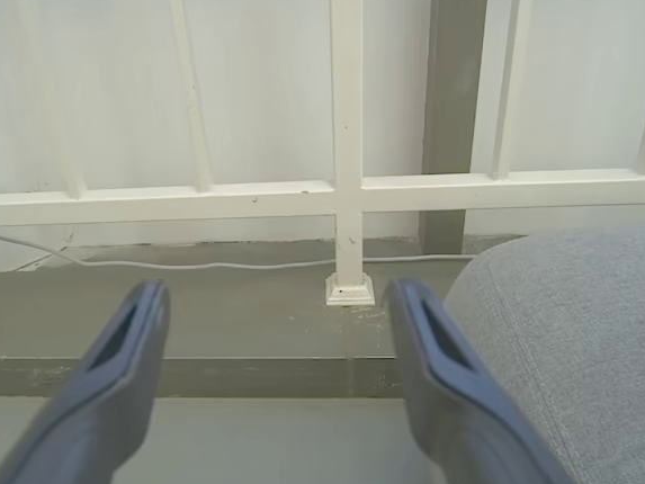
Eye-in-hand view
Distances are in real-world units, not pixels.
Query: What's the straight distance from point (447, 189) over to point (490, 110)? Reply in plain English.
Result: Approximately 23cm.
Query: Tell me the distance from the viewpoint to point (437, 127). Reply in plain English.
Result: The camera is 91cm from point (437, 127).
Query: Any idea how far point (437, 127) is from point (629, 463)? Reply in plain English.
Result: Estimated: 69cm.
